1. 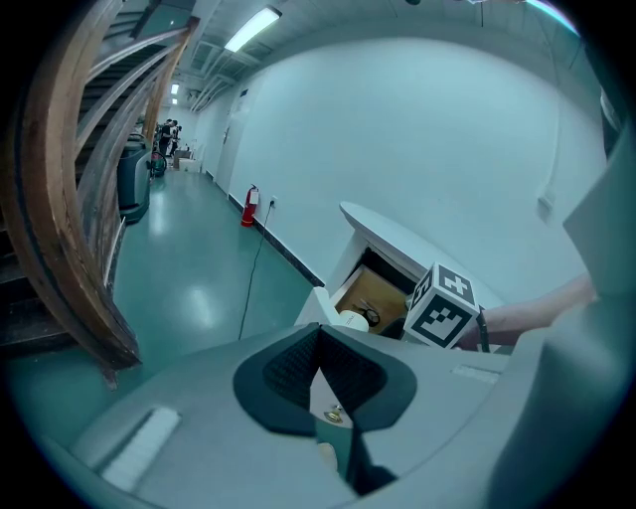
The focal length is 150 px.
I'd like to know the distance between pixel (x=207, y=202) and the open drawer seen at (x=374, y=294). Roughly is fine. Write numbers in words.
two hundred forty-four centimetres
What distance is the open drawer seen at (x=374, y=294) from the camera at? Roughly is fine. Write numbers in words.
forty-four centimetres
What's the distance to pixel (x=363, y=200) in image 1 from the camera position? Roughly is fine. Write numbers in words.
ninety centimetres
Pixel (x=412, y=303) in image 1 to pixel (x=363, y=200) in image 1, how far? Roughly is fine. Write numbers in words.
eighty-four centimetres
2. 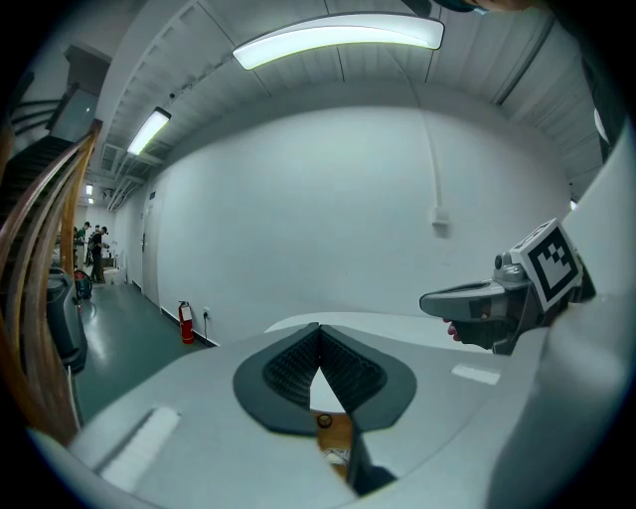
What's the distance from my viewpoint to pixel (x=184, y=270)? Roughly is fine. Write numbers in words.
one hundred thirty-two centimetres
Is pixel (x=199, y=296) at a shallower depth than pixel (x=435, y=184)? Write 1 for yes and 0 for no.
0
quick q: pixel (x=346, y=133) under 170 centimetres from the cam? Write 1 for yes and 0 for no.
1
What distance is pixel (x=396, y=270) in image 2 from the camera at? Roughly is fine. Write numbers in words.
seventy-nine centimetres
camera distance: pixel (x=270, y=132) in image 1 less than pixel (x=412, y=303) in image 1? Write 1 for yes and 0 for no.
0
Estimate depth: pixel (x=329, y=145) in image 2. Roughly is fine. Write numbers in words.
ninety-one centimetres
